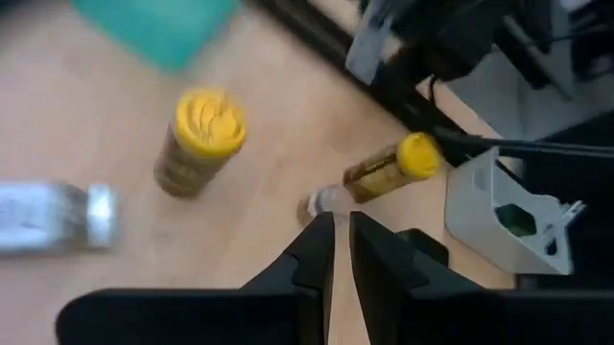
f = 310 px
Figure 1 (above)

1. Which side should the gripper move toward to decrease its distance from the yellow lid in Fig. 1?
Left.
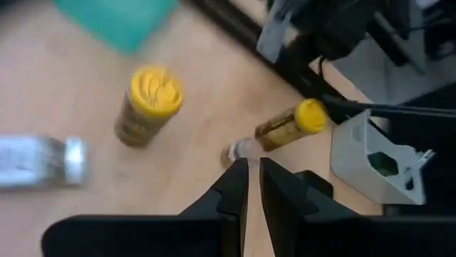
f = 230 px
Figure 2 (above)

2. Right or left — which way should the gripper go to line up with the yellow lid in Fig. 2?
Left.
